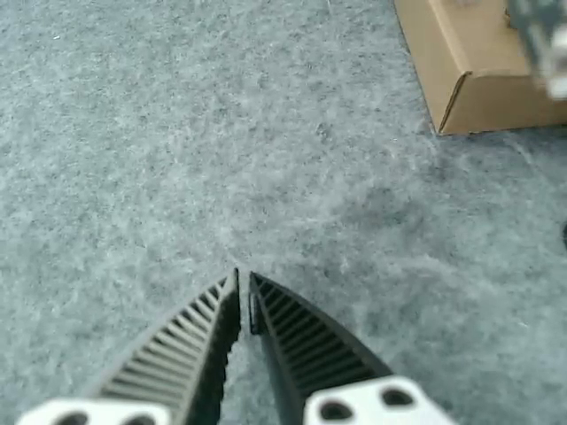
Measured from the camera, the point at (401, 63) is 22.2 centimeters away.
Measured from the camera, the box at (469, 66) is 16.3 centimeters away.
Measured from the camera, the point at (163, 351) is 8.8 centimeters away.
Measured from the camera, the point at (461, 218) is 17.7 centimeters away.
Measured from the camera, the point at (434, 312) is 16.1 centimeters away.
